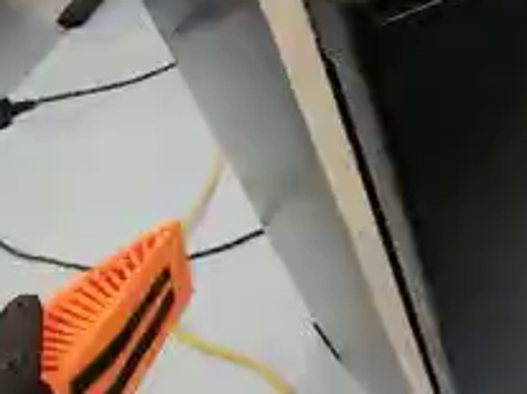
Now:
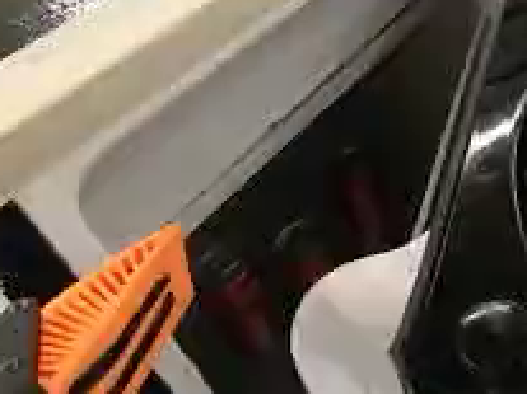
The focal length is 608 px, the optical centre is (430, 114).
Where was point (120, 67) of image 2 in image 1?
out of view
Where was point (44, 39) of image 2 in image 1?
out of view
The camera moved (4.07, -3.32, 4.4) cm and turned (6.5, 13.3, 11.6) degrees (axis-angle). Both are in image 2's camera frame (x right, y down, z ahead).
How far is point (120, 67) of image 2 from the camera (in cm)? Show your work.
Same point in image 1: out of view, so can't triangulate
Depth ≈ 21.2 cm
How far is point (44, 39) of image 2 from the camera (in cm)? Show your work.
Same point in image 1: out of view, so can't triangulate
Depth ≈ 23.0 cm
